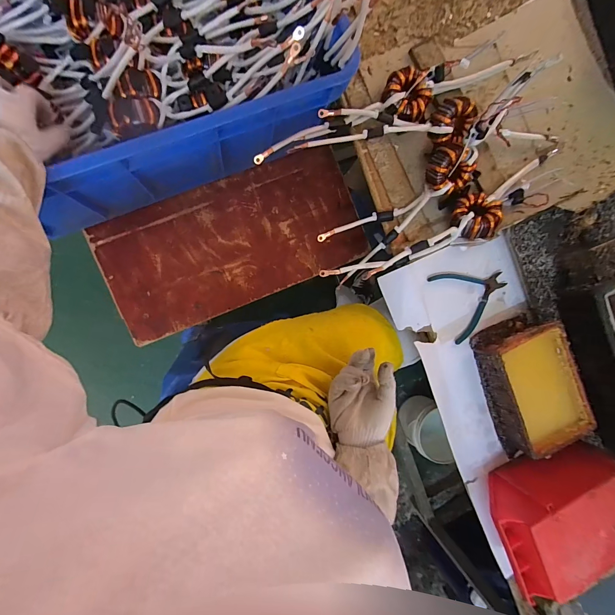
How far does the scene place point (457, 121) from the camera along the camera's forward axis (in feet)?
1.807

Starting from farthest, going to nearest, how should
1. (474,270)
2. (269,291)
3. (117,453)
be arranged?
(269,291) → (474,270) → (117,453)

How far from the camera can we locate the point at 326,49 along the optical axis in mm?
490

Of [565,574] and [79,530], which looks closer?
[79,530]

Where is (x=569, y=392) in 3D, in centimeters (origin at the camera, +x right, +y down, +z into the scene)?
(45.0, 14.7, 54.8)

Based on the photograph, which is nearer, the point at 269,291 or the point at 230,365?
the point at 230,365

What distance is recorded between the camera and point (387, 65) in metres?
0.575

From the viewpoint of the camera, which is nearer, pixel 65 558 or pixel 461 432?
pixel 65 558

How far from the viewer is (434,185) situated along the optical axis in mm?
547

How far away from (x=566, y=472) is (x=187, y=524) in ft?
1.971

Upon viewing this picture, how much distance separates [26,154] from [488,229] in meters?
0.658

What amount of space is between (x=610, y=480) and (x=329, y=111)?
2.388ft

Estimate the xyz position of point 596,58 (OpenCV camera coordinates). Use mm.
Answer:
(581, -500, 640)

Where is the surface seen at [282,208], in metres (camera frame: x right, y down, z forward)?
(-0.051, -0.199, 0.640)

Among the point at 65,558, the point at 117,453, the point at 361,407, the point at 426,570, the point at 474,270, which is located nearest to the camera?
the point at 65,558

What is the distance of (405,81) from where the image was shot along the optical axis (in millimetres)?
532

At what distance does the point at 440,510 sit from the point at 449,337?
1227 millimetres

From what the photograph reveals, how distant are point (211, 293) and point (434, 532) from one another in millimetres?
1253

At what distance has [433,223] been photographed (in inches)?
23.18

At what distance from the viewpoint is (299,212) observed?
2.124ft

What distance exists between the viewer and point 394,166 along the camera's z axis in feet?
1.907

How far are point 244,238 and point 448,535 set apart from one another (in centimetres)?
126.7

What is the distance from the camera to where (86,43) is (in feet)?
1.609
